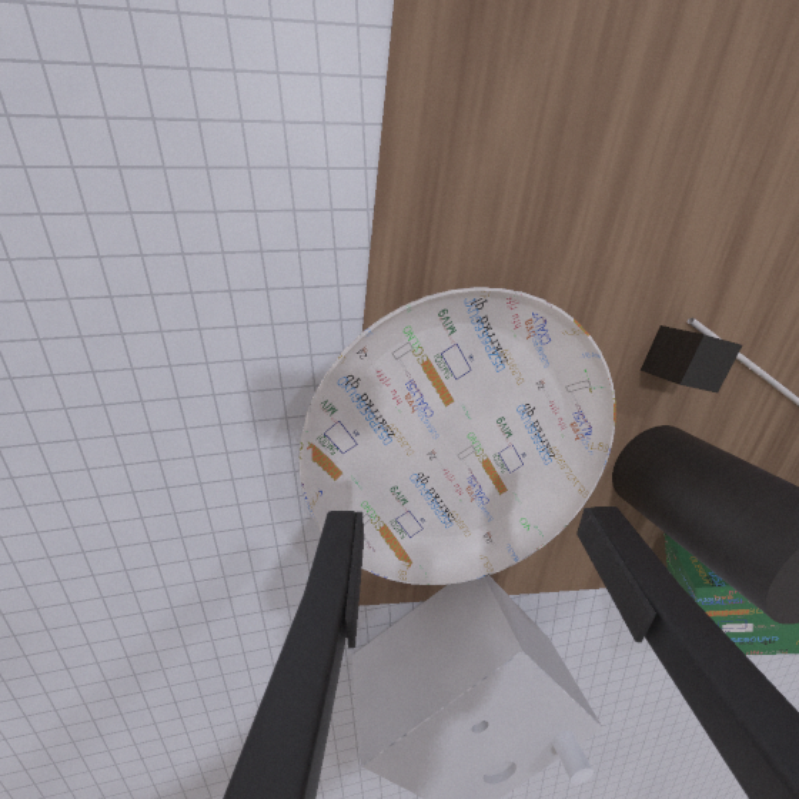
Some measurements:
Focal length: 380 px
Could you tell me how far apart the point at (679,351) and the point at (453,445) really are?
About 11.2 cm
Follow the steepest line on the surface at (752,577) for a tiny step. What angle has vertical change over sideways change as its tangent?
About 89°
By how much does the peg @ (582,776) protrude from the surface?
About 1.6 cm
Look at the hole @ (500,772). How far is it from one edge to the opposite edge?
About 1.9 cm
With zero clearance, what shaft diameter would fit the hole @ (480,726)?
About 0.9 cm
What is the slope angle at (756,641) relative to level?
About 22°
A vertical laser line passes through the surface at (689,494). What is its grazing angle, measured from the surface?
About 0°
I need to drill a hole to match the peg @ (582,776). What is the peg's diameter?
About 1.2 cm
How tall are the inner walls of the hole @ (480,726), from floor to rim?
About 0.4 cm
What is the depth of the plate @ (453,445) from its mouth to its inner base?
About 1.6 cm
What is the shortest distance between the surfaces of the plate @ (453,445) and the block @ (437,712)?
About 1.0 cm
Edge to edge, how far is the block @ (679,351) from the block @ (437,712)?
About 13.6 cm
